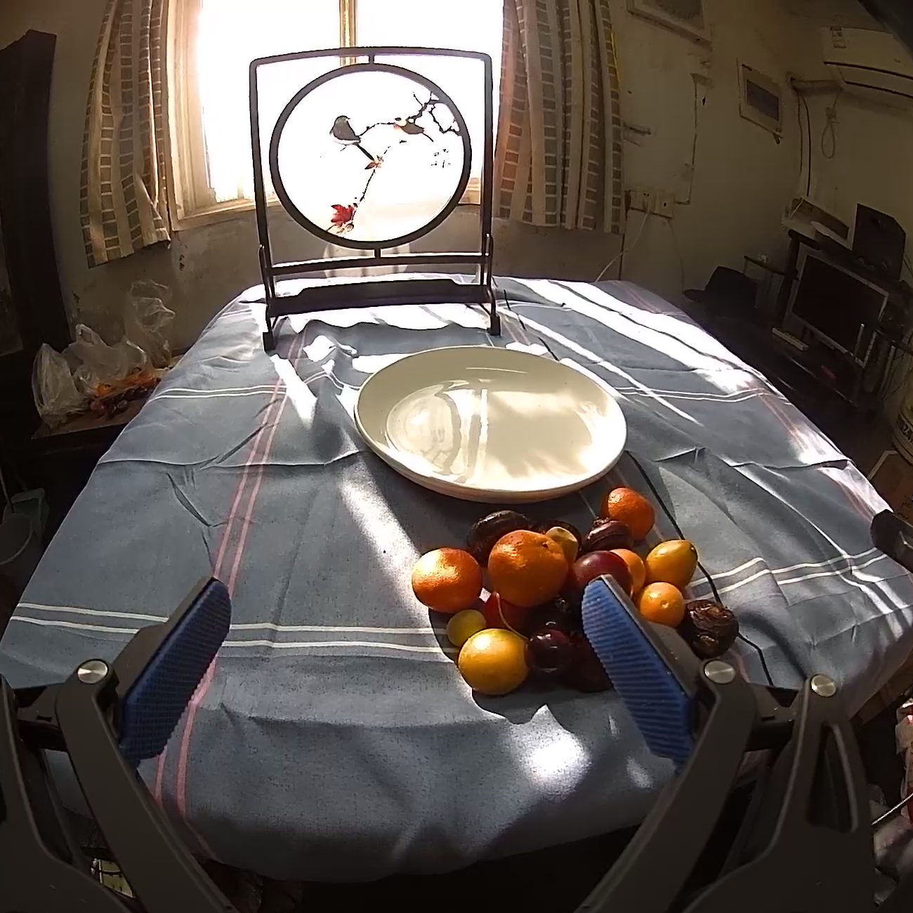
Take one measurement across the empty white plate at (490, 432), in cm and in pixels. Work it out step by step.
Physical size: about 24.9 cm
Edges: (355, 405), (624, 444)
Apparent size = sqrt((624 - 355)^2 + (444 - 405)^2) = 272 px
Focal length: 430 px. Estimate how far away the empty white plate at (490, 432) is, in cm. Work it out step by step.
Depth = focal length * physical size / apparent size = 430 * 24.9 / 272 = 39.4 cm
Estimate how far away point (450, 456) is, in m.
0.380
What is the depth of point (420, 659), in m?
0.231
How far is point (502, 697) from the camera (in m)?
0.205
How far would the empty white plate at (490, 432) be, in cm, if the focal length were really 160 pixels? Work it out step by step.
Depth = focal length * physical size / apparent size = 160 * 24.9 / 272 = 14.6 cm
